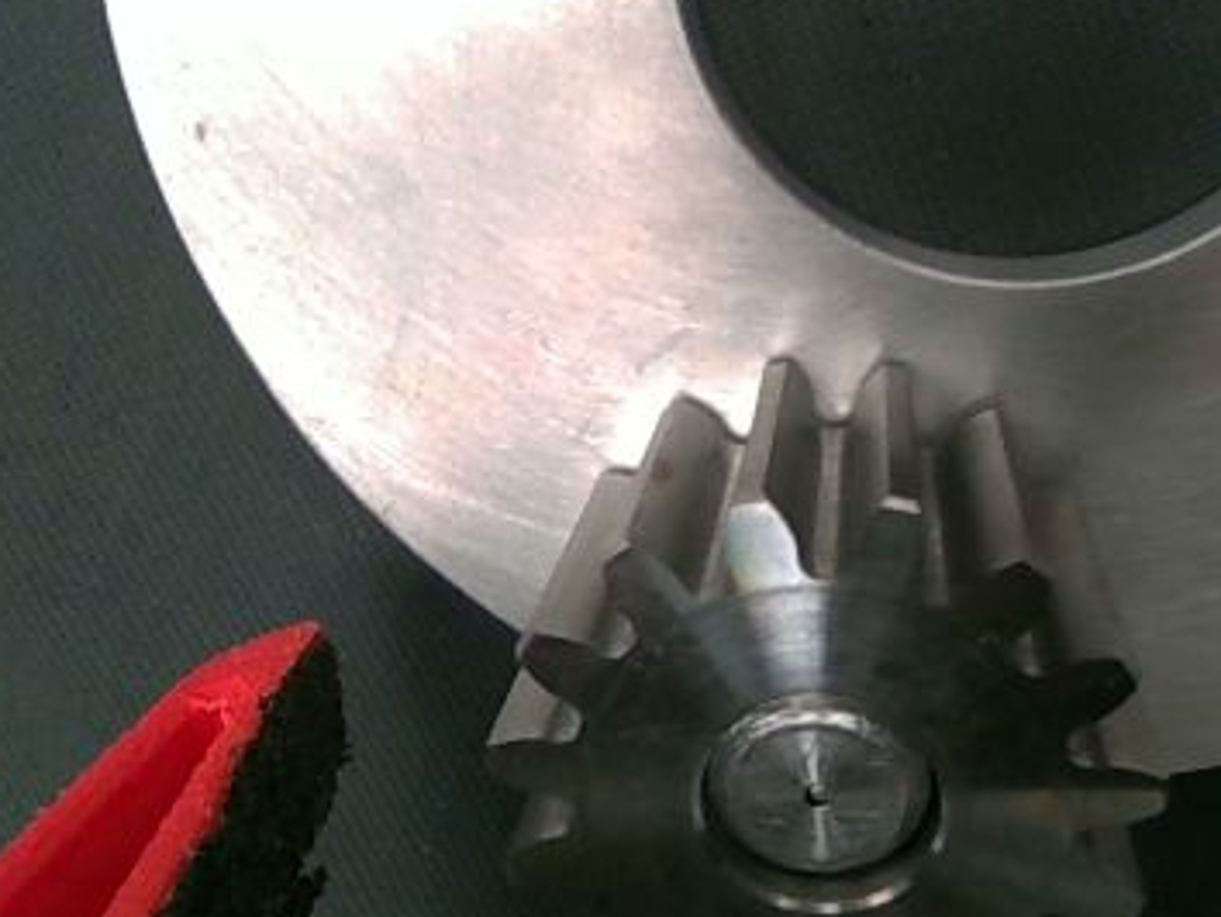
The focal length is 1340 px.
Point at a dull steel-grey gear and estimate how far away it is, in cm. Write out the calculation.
Position in the image: (801, 739)
Endpoints: (558, 575), (1129, 844)
Size in pixels = sqrt((1129 - 558)**2 + (844 - 575)**2) = 631 px
True size ~ 4.2 cm
Depth = focal length * true size / size in pixels = 1340 * 4.2 / 631 = 8.9 cm
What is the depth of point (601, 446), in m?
0.105
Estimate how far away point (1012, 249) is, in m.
0.103
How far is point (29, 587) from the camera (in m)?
0.120
